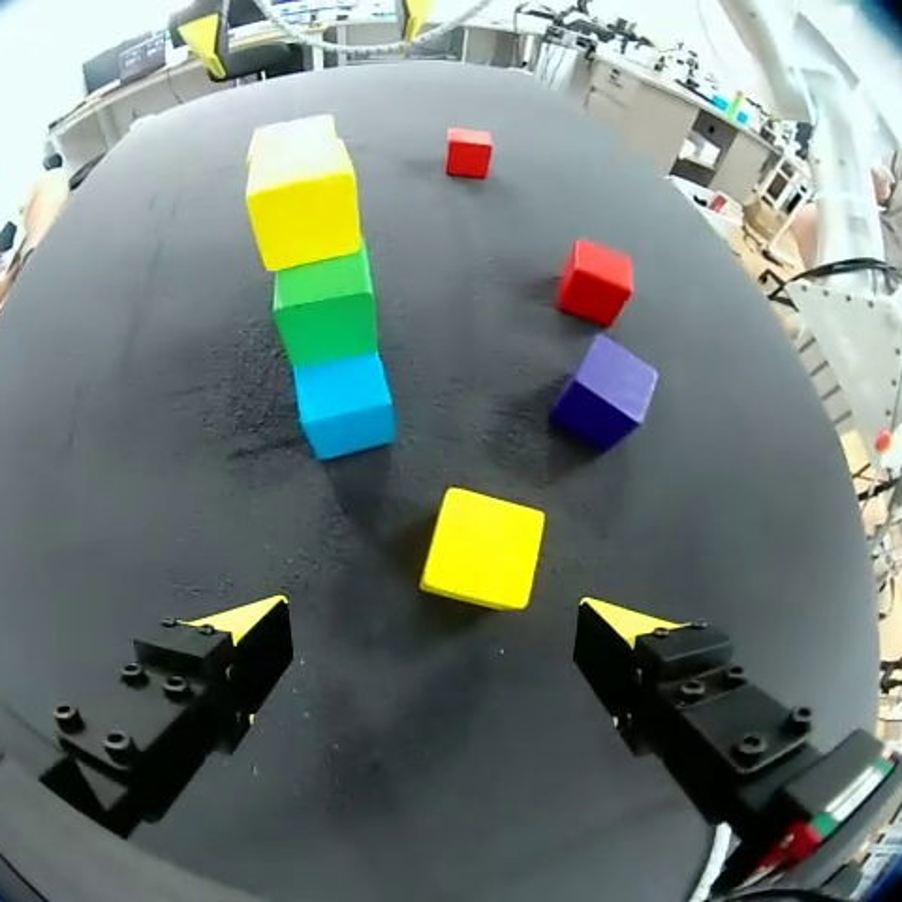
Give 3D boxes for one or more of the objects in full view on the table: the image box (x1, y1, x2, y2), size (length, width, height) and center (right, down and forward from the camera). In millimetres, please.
1. blue cube: [293, 353, 397, 460]; [30, 25, 32]; [-37, -13, 138] mm
2. purple cube: [551, 334, 658, 451]; [35, 31, 30]; [62, -21, 155] mm

